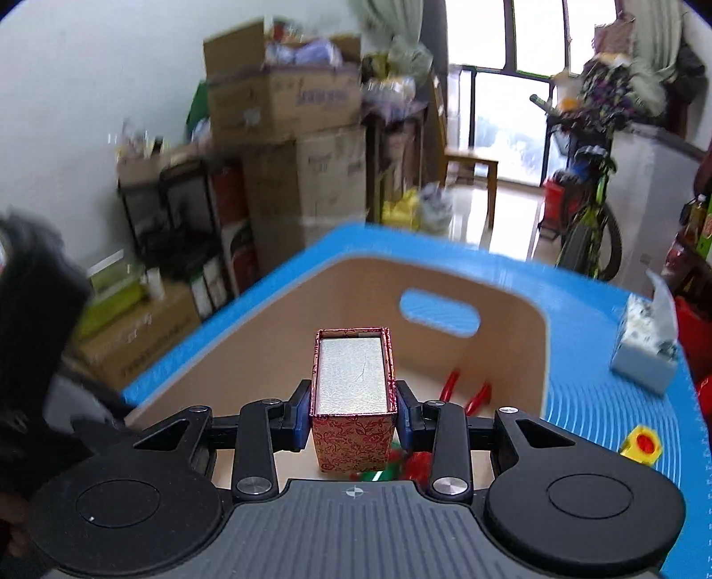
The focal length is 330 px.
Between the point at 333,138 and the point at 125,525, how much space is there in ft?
3.663

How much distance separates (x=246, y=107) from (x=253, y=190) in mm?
322

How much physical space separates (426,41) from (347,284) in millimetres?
2193

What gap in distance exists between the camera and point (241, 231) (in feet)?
3.744

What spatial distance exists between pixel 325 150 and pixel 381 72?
1016 millimetres

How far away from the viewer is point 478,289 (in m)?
0.280

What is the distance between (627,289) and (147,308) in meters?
1.902

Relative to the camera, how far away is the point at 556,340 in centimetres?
38.7

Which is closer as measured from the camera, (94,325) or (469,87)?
(94,325)

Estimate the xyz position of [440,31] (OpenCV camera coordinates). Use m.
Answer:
(0.551, -1.850, 1.552)

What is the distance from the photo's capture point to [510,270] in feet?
1.752

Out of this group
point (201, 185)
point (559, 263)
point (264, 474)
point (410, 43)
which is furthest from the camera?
point (410, 43)

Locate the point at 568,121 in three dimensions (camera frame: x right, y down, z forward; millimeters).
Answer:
(814, -736, 931)

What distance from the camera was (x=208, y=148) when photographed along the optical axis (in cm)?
95.4

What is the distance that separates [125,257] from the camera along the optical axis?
87.0 centimetres

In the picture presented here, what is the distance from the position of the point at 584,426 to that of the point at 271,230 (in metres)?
1.056

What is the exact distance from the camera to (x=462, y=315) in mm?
437

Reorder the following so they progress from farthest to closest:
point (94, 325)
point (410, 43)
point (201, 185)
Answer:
point (410, 43)
point (201, 185)
point (94, 325)

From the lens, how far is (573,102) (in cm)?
153.7

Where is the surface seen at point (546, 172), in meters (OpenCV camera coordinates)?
(1.762, -1.308, 2.523)

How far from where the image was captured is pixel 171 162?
807mm

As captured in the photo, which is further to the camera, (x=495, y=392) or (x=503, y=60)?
(x=503, y=60)

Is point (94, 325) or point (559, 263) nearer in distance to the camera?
point (559, 263)
